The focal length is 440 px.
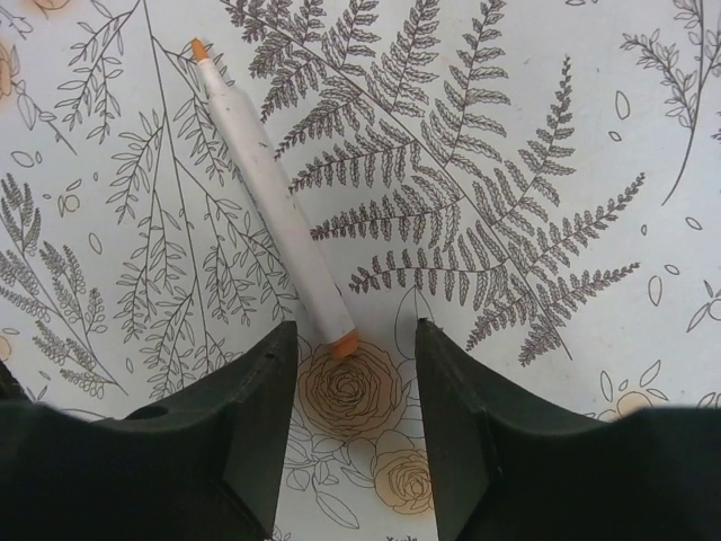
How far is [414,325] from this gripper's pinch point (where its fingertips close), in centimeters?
2.0

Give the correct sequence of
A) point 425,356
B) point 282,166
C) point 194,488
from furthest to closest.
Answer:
point 282,166
point 425,356
point 194,488

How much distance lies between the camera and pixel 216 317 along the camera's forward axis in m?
0.16

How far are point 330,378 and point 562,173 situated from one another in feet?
0.34

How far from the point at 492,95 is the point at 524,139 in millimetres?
17

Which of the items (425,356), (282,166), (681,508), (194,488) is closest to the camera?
(681,508)

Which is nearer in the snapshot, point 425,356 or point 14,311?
point 425,356

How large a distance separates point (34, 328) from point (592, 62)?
218mm

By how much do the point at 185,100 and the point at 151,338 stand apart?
86 millimetres

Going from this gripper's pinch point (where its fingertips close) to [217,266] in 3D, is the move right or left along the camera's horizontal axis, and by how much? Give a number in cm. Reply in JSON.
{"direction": "left", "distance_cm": 4.9}

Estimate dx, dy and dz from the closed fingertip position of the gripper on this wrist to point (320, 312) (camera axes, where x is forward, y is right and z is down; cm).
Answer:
(0.5, -1.3, -0.6)

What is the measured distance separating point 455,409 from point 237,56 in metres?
0.13

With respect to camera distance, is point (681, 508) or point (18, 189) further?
point (18, 189)

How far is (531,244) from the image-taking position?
14.5cm

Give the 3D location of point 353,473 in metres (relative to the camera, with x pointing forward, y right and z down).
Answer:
(0.164, -0.003, 0.074)

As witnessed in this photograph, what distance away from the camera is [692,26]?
0.427ft

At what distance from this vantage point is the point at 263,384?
9.6cm

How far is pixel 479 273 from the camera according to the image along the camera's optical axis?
14.8 cm

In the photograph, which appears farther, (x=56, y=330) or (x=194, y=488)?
(x=56, y=330)

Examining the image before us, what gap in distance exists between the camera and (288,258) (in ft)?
0.50

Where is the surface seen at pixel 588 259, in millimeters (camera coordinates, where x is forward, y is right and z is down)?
(143, 74, -5)

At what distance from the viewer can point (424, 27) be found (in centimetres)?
13.8

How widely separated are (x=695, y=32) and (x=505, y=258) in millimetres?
86

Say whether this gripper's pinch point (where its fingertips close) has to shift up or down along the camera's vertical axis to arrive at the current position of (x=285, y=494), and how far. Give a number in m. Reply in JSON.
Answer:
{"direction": "down", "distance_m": 0.065}

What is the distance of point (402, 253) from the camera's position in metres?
0.15

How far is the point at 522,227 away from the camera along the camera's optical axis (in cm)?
14.4

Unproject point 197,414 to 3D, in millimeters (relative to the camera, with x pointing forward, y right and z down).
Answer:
(72, -27, 23)
